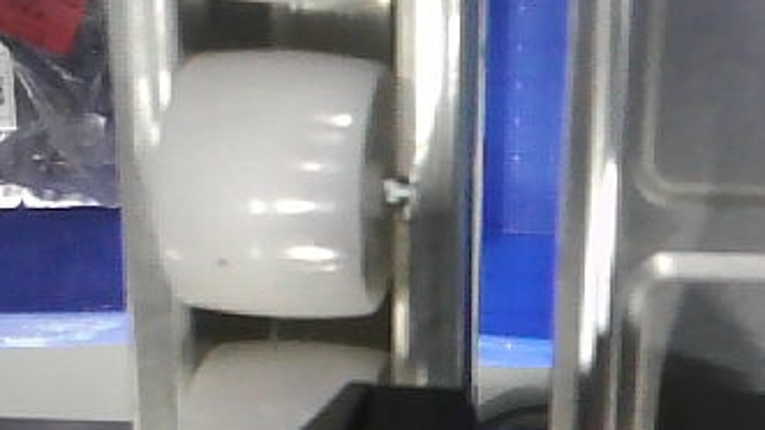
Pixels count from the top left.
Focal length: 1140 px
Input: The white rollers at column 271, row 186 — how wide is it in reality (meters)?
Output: The white rollers at column 271, row 186: about 0.026 meters.
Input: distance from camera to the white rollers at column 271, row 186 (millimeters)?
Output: About 123 millimeters from the camera.
